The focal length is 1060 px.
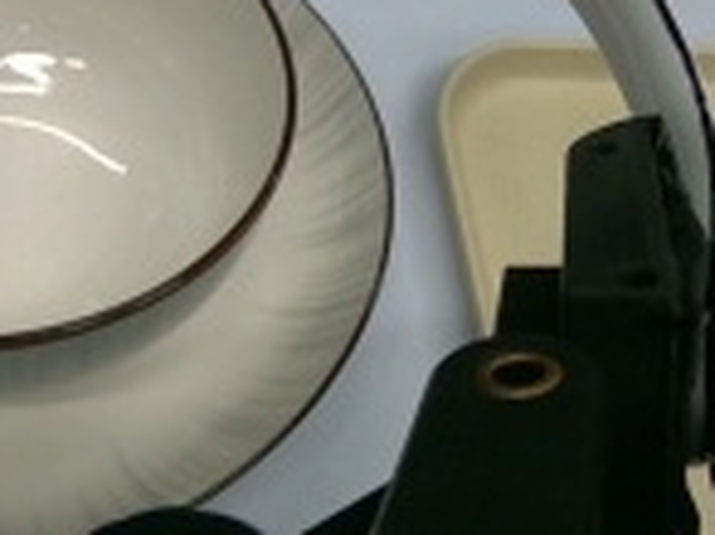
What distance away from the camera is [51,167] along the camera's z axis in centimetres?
26.9

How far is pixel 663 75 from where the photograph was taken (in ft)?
0.324

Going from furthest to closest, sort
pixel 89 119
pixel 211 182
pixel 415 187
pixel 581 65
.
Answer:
pixel 581 65, pixel 415 187, pixel 89 119, pixel 211 182

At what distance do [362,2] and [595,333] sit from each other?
0.264 m

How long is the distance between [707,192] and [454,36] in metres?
0.246

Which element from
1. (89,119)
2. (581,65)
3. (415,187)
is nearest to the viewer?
(89,119)

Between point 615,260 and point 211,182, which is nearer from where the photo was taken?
point 615,260

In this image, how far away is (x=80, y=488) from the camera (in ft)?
0.755

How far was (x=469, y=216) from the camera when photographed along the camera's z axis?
28.8 centimetres

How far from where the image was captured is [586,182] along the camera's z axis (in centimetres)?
9.4

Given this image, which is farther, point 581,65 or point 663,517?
point 581,65

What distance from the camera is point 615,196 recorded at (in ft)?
0.298

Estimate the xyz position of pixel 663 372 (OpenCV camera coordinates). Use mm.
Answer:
(23, 8, 77)

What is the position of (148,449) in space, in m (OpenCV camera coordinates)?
(-0.042, 0.037, 0.238)

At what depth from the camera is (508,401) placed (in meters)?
0.070

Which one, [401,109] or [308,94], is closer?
[308,94]

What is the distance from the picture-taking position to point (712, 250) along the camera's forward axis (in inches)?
3.50

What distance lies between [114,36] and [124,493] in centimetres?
10.1

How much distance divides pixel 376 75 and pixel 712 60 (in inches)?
4.44

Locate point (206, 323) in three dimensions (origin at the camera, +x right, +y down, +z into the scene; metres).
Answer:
(-0.033, 0.012, 0.258)

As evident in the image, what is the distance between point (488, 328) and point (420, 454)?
0.208 metres

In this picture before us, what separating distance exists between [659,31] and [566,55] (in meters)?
0.229

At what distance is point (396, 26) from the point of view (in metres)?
0.326
